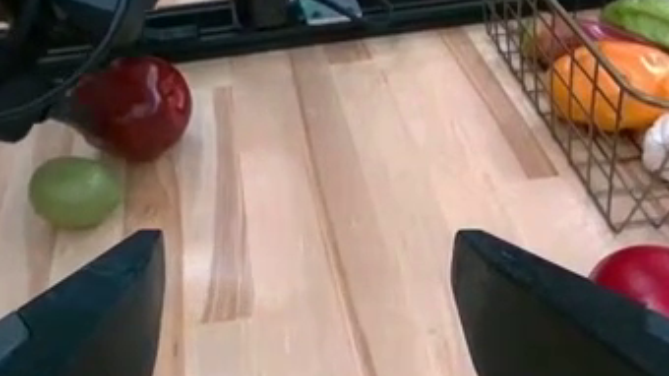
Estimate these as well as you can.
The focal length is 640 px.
Input: Coming at the red apple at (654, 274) from the side opposite the green lime: is that the right or left in the camera image?
Output: Right
Input: If you crop this photo a little at a time from the top edge, which of the red apple or the green lime gets cut off first?
Output: The green lime
Input: Between the green lime and the image centre, which has the smaller pixel x-coordinate, the object or the centre?
Output: The object
Input: In top-left-origin pixel coordinates, is the y of the green lime minus the y of the red apple positive or negative?
Output: Negative
Input: Nudging the red apple sideways with fingers on its left side in the camera's view: away from the gripper or toward the gripper?
Output: Away from the gripper
